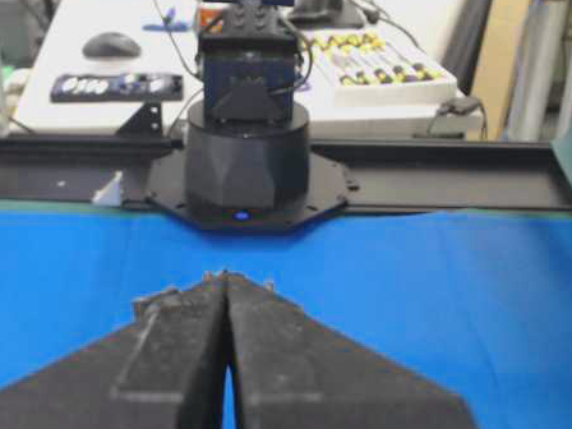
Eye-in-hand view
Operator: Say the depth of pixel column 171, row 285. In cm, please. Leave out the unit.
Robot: 71.1
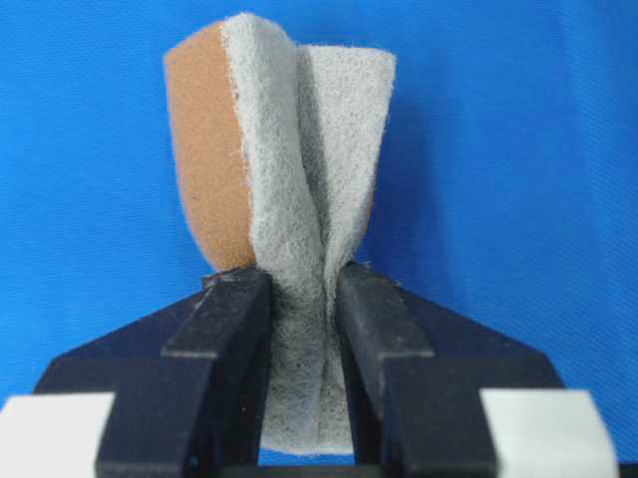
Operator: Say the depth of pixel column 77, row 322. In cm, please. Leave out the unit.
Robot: 17.0
